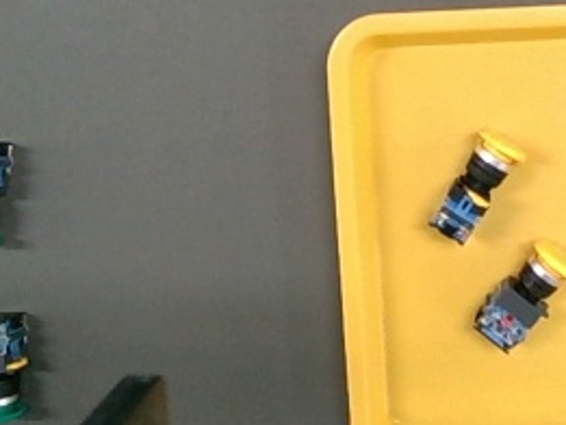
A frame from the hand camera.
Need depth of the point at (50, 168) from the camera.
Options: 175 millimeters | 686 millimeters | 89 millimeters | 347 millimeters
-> 686 millimeters
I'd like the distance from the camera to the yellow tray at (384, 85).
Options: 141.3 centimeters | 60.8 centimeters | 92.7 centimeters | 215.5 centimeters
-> 60.8 centimeters
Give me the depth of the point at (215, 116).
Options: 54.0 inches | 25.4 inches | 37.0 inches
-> 25.4 inches
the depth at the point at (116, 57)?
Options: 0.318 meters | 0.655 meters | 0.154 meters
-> 0.655 meters
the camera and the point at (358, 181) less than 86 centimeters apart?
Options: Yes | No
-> Yes
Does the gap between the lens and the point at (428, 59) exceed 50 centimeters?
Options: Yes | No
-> Yes
